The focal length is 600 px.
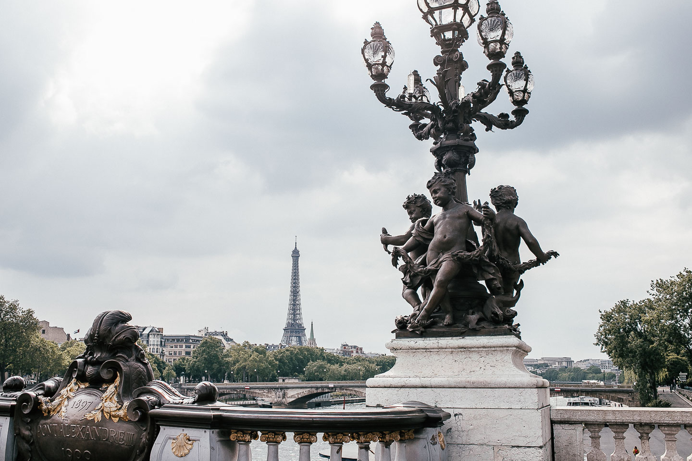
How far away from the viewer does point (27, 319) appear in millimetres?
50688

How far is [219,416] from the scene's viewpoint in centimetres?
362

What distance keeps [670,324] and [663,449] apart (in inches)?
729

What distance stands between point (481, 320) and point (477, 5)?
511 cm

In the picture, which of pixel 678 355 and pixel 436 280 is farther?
pixel 678 355

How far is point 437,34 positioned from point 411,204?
2805mm

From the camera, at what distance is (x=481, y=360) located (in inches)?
249

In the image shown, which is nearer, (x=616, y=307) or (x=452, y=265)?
(x=452, y=265)

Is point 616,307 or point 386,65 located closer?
point 386,65

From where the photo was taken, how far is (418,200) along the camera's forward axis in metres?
7.53

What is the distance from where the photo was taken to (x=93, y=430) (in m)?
3.99

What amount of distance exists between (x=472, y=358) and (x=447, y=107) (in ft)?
11.5

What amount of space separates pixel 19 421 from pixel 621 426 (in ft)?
17.8

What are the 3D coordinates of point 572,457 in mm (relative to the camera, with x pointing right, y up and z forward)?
(2372, -2387, 6312)

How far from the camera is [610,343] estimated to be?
40719 mm

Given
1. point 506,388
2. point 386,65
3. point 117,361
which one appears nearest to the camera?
point 117,361

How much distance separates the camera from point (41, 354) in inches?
2060

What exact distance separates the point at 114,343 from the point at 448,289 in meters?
3.88

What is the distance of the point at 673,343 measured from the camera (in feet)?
119

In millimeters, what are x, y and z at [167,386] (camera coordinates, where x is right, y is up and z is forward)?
(-1229, -1076, 4152)

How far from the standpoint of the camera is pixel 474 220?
6.84 meters

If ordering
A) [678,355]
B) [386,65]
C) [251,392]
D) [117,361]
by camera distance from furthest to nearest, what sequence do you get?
[251,392], [678,355], [386,65], [117,361]

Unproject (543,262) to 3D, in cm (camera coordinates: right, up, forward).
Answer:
(226, -37, 690)
